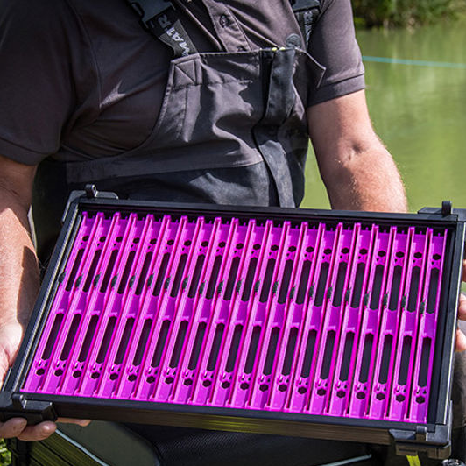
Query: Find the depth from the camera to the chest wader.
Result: Around 185 centimeters
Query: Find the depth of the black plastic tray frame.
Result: Around 138 centimeters
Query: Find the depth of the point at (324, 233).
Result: Around 154 centimeters
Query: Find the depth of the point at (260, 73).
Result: Around 189 centimeters
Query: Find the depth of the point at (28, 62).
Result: Around 177 centimeters
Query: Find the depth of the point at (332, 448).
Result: Around 164 centimeters
